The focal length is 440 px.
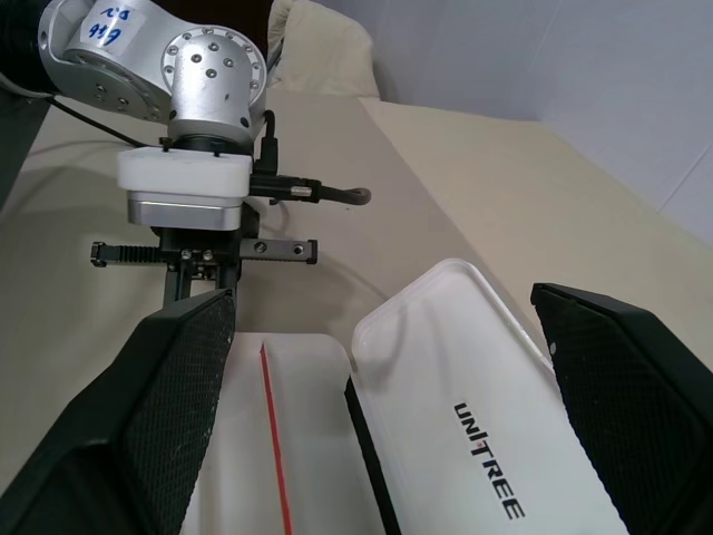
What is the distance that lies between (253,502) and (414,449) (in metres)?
0.082

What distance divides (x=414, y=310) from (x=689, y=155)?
60.0 centimetres

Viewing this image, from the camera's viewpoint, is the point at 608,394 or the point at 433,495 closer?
the point at 608,394

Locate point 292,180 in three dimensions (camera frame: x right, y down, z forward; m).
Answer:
(-0.030, -0.046, 0.232)

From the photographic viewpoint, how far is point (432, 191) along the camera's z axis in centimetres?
51.5

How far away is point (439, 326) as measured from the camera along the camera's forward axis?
0.243m

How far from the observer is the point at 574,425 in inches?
3.45

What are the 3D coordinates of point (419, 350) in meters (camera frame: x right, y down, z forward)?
(0.039, 0.046, 0.244)

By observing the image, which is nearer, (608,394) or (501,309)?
(608,394)

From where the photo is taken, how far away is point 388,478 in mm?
223

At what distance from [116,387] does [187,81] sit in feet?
0.673

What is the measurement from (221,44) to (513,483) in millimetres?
256

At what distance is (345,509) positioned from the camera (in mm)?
206

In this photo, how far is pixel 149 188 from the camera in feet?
0.543

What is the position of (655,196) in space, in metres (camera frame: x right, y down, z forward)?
(0.464, -0.107, 0.658)

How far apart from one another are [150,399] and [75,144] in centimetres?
40.9

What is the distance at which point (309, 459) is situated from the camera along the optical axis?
0.222 metres

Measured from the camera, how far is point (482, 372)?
0.217m

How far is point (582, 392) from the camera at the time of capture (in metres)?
0.084

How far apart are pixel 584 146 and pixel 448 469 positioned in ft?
2.411
